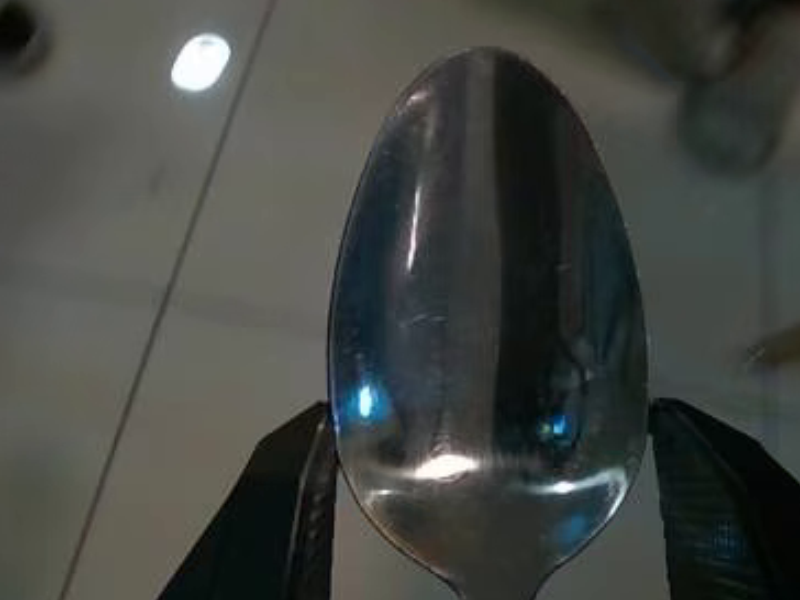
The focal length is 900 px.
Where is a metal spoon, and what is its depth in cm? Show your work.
Pixel: (486, 328)
Edge pixels: (341, 458), (642, 445)
Size in the image = sqrt((642 - 341)^2 + (458 - 445)^2) = 301 px
True size ≈ 3.7 cm
Distance from the camera = focal length * true size / size in the image = 900 * 3.7 / 301 = 11.1 cm
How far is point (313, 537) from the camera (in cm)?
9.2
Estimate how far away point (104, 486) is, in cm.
74.7
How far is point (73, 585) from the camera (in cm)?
71.8
